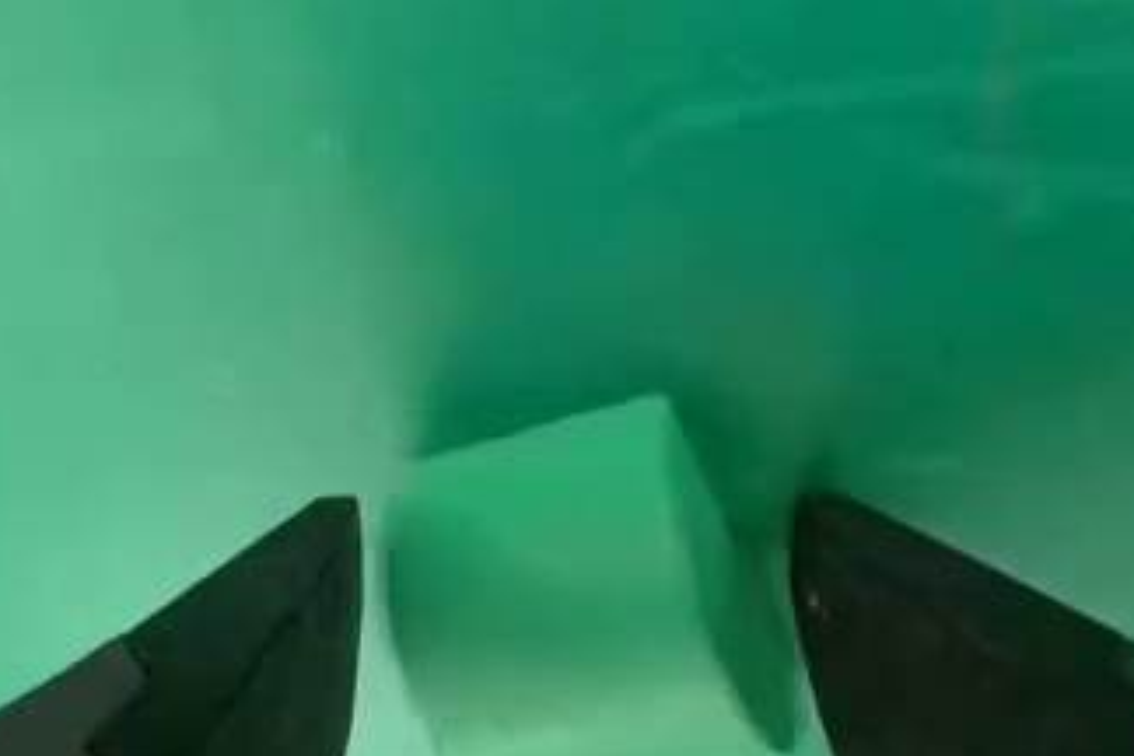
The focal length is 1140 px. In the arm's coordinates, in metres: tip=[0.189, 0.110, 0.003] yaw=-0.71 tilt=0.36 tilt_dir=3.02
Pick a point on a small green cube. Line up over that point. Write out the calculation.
Small green cube: pixel (572, 610)
Spot straight below the gripper: (570, 535)
Gap right in the picture ≈ 0.003 m
Gap up in the picture ≈ 0.004 m
Picture right, in the arm's axes = (cos(yaw), sin(yaw)) = (cos(-0.71), sin(-0.71)) = (0.758, -0.652)
Picture up, in the arm's axes = (-sin(yaw), cos(yaw)) = (0.652, 0.758)
Move = gap right × picture right + gap up × picture up = 0.003 × (0.758, -0.652) + 0.004 × (0.652, 0.758) = (0.005, 0.001) m
New position = tip + move = (0.189, 0.110) + (0.005, 0.001) = (0.194, 0.111) m
Length of the move = √(0.005² + 0.001²) = 0.005 m
Lined up to begin with (within 0.02 m)? 0.005 < 0.02, so yes
